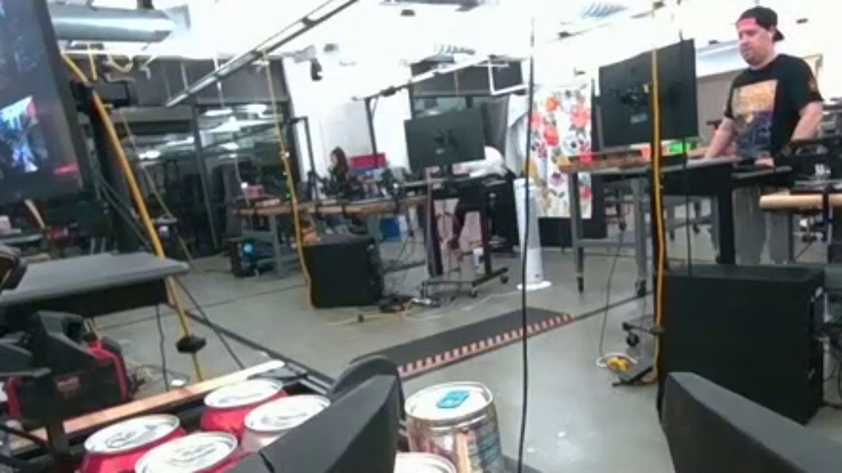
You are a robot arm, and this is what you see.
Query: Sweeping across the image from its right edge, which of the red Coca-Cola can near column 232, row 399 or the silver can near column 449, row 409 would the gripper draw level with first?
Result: The silver can
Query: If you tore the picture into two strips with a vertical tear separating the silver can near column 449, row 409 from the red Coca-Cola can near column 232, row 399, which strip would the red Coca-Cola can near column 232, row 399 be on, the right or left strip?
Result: Left
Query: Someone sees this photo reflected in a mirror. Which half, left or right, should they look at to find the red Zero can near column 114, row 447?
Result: Right
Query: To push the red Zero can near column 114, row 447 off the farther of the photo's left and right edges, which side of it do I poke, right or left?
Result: Left
